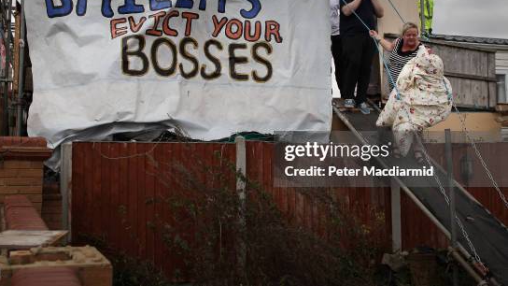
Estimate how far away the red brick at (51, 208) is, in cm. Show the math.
Endpoints: (42, 207), (61, 207)
Actual size ≈ 19.7 cm
Size in pixels = 61 - 42 = 19 px
Focal length ≈ 690 px
Distance from the camera = focal length × actual size / size in pixels = 690 × 19.7 / 19 = 715.4 cm
